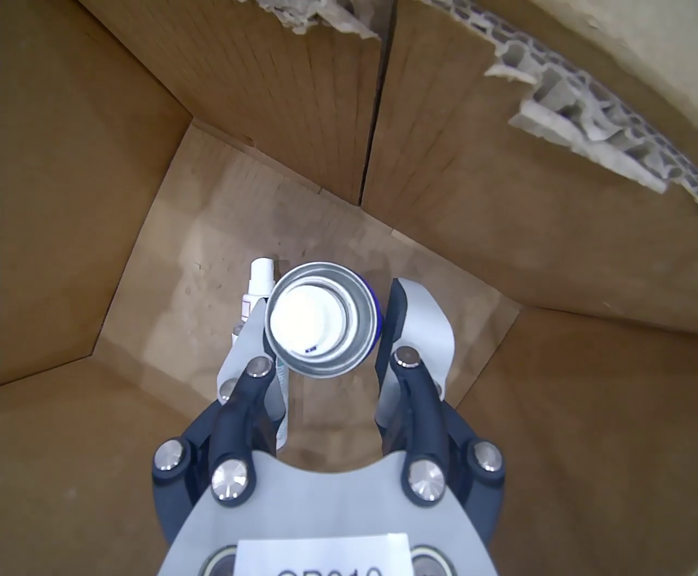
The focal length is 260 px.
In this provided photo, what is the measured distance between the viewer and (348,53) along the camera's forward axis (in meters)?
0.061

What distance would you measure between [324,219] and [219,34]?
12.2 centimetres

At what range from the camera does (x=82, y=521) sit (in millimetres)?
116

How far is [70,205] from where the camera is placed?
5.51 inches

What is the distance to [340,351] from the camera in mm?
90

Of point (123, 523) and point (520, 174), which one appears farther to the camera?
point (123, 523)

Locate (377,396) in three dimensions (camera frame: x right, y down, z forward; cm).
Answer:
(2.7, 8.6, 20.6)

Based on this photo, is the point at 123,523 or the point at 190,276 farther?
the point at 190,276

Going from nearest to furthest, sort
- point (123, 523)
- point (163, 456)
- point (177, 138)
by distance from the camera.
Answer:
point (163, 456)
point (123, 523)
point (177, 138)

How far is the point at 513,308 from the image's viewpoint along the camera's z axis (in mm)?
189

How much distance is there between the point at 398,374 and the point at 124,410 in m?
0.218

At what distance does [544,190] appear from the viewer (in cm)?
6.8

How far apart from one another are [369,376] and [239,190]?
174 millimetres

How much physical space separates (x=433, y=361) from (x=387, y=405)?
22mm

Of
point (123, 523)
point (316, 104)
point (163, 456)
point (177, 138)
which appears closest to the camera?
point (163, 456)

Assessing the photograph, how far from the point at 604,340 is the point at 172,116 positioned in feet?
0.987

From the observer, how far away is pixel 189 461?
6.5 centimetres

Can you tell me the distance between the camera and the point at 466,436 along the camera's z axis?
72mm

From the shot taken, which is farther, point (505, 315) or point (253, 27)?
point (505, 315)

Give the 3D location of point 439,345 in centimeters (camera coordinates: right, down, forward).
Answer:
(3.6, 2.2, 9.6)

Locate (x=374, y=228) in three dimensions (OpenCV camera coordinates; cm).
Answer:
(2.3, -4.2, 19.1)

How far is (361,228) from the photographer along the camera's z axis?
0.192m

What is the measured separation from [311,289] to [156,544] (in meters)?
0.166
